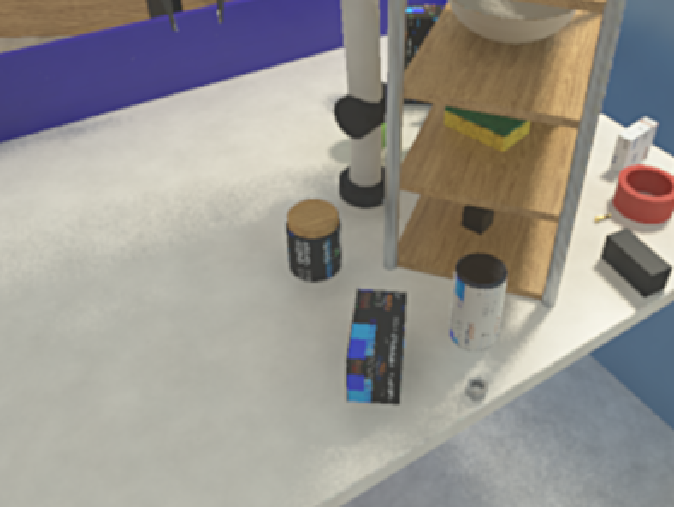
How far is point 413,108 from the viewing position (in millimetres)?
1403

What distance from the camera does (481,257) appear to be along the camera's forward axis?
910 millimetres

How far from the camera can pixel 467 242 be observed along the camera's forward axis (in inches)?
43.06

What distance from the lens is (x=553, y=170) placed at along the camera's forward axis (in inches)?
38.68

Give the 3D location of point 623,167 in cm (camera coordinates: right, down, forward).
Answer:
(49.8, -14.9, 121.7)

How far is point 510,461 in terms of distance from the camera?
1.847 metres

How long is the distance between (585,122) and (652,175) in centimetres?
43.8

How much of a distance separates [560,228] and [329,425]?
1.240 ft

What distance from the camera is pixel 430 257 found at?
3.515 feet

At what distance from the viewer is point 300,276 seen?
105.2cm

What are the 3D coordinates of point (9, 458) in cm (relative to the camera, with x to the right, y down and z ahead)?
(-36.6, 22.8, 87.2)

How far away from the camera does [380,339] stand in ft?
2.889

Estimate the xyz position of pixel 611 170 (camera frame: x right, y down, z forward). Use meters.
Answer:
(0.486, -0.145, 1.240)

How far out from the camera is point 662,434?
188.3cm
